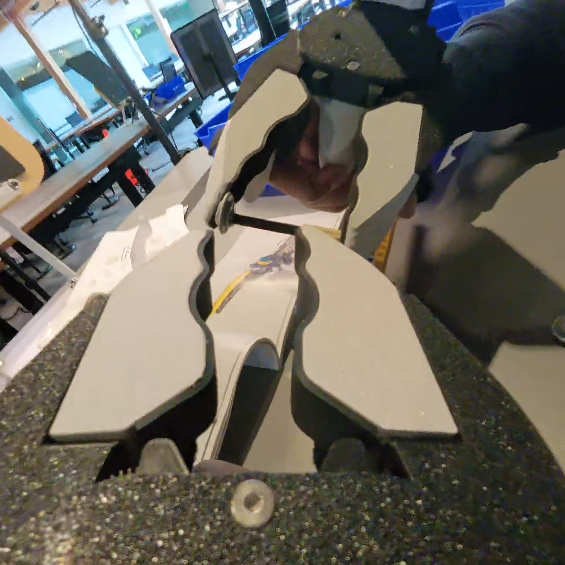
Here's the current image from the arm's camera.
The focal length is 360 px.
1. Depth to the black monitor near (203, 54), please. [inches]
65.4 inches.
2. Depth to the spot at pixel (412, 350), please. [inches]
3.2 inches.
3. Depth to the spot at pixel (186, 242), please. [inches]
4.4 inches.
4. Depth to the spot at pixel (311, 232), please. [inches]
4.7 inches.
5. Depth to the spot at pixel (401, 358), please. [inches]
3.1 inches.
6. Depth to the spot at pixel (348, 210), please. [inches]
6.4 inches.
